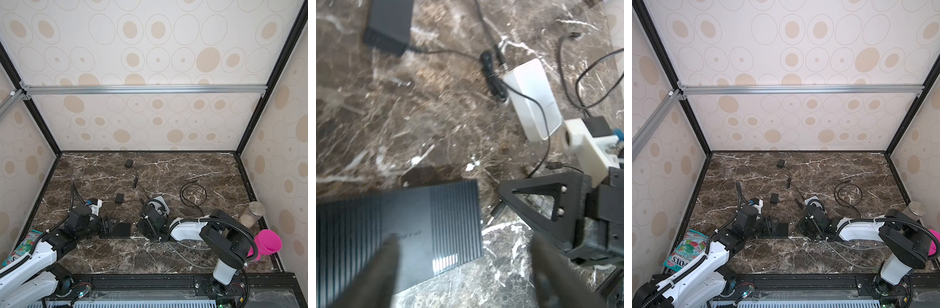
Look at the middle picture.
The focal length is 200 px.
<question>Is the plug at [495, 216] beyond where the jaws end up after a 60mm advance along their pointing direction? (yes/no)</question>
<answer>Yes</answer>
<question>If the hand keeps moving straight where it points, how far until the fingertips are level with the switch at [356, 230]?</question>
<answer>27mm</answer>
<question>teleop check: sideways distance from claw to the switch at [356, 230]?</question>
<answer>68mm left</answer>
<question>Should the TCP slide left or right to align with the plug at [495, 216]?</question>
<answer>Right</answer>
